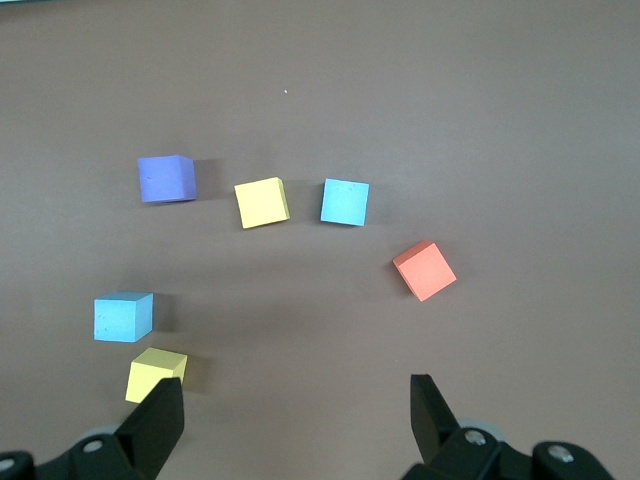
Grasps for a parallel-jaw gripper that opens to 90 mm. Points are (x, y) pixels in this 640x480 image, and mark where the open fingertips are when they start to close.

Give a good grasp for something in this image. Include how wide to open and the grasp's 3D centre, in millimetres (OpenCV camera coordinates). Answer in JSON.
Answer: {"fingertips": [[398, 285], [444, 254]], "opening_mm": 82, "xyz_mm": [146, 42, 571]}

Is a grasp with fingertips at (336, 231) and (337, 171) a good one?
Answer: Yes

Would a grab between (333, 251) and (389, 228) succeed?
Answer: No

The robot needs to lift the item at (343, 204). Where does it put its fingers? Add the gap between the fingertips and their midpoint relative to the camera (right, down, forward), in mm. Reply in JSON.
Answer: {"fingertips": [[316, 199], [371, 206]], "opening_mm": 80, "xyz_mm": [31, -57, 566]}

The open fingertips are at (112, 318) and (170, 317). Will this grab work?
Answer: No

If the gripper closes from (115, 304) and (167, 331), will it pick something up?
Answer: No

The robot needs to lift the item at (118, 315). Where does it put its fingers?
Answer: [[123, 285], [127, 343]]

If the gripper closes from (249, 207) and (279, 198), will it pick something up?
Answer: No

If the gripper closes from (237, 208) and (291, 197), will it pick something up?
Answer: Yes

